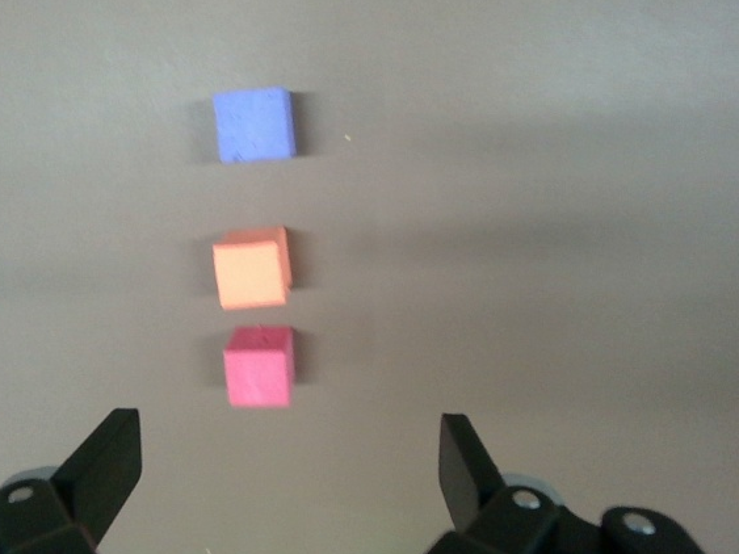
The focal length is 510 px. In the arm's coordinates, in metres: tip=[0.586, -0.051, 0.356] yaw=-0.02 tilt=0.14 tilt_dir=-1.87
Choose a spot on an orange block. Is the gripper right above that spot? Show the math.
Orange block: at (250, 267)
Where the gripper would land: (326, 232)
Offset right in the picture ≈ -0.068 m
Offset up in the picture ≈ -0.019 m
Picture right, in the arm's axes = (cos(yaw), sin(yaw)) = (cos(-0.02), sin(-0.02)) = (1.000, -0.020)
Picture up, in the arm's axes = (-sin(yaw), cos(yaw)) = (0.020, 1.000)
Move = offset right × picture right + offset up × picture up = -0.068 × (1.000, -0.020) + (-0.019) × (0.020, 1.000) = (-0.068, -0.018) m
New position = tip + move = (0.586, -0.051) + (-0.068, -0.018) = (0.518, -0.069) m
Length of the move = √((-0.068)² + (-0.018)²) = 0.070 m
Lined up (within 0.02 m)? 0.070 ≥ 0.02, so no
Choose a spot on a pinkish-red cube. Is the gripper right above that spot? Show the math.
Pinkish-red cube: at (260, 368)
Where the gripper would land: (326, 232)
Offset right in the picture ≈ -0.065 m
Offset up in the picture ≈ -0.122 m
Picture right, in the arm's axes = (cos(yaw), sin(yaw)) = (cos(-0.02), sin(-0.02)) = (1.000, -0.020)
Picture up, in the arm's axes = (-sin(yaw), cos(yaw)) = (0.020, 1.000)
Move = offset right × picture right + offset up × picture up = -0.065 × (1.000, -0.020) + (-0.122) × (0.020, 1.000) = (-0.067, -0.121) m
New position = tip + move = (0.586, -0.051) + (-0.067, -0.121) = (0.519, -0.172) m
Length of the move = √((-0.067)² + (-0.121)²) = 0.138 m
Lined up (within 0.02 m)? 0.138 ≥ 0.02, so no
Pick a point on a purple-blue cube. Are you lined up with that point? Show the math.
Purple-blue cube: at (255, 125)
Where the gripper would land: (326, 232)
Offset right in the picture ≈ -0.057 m
Offset up in the picture ≈ 0.107 m
Picture right, in the arm's axes = (cos(yaw), sin(yaw)) = (cos(-0.02), sin(-0.02)) = (1.000, -0.020)
Picture up, in the arm's axes = (-sin(yaw), cos(yaw)) = (0.020, 1.000)
Move = offset right × picture right + offset up × picture up = -0.057 × (1.000, -0.020) + 0.107 × (0.020, 1.000) = (-0.055, 0.108) m
New position = tip + move = (0.586, -0.051) + (-0.055, 0.108) = (0.531, 0.057) m
Length of the move = √((-0.055)² + 0.108²) = 0.121 m
Lined up (within 0.02 m)? 0.121 ≥ 0.02, so no
